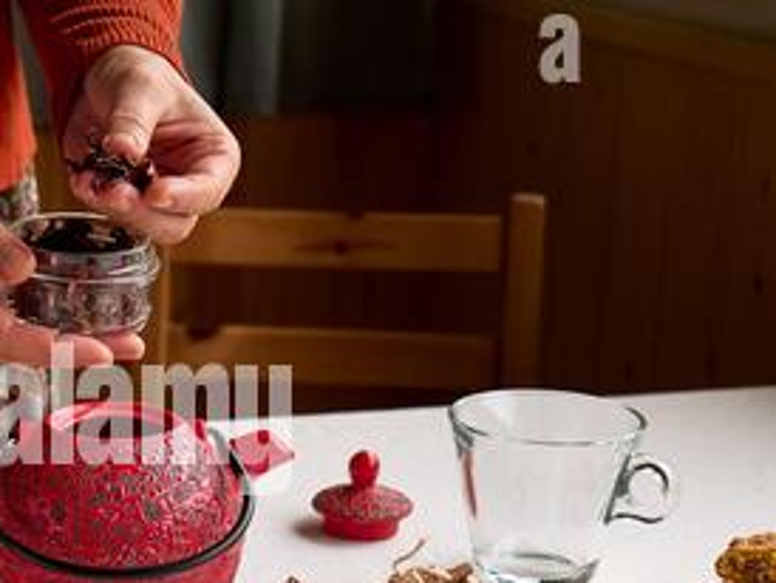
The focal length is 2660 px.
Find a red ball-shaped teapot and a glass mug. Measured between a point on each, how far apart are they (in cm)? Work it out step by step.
Red ball-shaped teapot: at (117, 522), depth ~ 128.2 cm
Glass mug: at (550, 482), depth ~ 138.7 cm
Difference across the image ~ 22.6 cm
Depth difference = 138.7 - 128.2 = 10.5 cm
Total distance = sqrt(difference across the image**2 + depth difference**2) = sqrt(22.6**2 + 10.5**2) = 24.9 cm
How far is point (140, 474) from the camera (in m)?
1.290
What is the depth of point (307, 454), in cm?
163.1
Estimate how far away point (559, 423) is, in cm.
147.1
